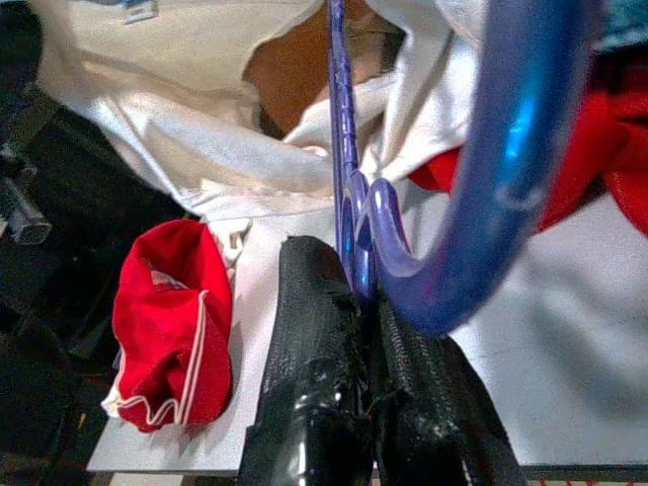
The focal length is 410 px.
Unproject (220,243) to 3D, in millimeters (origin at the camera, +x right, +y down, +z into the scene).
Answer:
(-143, 5, 570)

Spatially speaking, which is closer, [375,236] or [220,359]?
[375,236]

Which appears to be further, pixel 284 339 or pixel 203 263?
pixel 203 263

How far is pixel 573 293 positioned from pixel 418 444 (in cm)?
11.7

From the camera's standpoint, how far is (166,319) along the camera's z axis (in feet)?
1.460

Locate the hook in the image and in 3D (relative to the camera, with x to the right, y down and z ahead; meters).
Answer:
(506, 153), at (0.022, -0.010, 0.048)

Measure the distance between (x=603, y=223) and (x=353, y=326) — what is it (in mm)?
129

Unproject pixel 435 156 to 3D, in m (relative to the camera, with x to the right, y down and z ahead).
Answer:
(0.055, -0.041, 0.201)

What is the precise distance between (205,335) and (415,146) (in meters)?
0.282

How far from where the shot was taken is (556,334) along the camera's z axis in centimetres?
14.4

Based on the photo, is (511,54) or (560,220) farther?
(560,220)

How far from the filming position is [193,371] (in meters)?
0.368

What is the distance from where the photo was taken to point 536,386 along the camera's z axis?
5.52 inches

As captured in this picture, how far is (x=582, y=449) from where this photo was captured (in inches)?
4.74

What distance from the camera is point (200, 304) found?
41.5 cm

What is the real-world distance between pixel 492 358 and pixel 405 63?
0.460ft

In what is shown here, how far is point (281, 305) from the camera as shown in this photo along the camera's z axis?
7.0cm

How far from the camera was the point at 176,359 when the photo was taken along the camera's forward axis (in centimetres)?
39.1
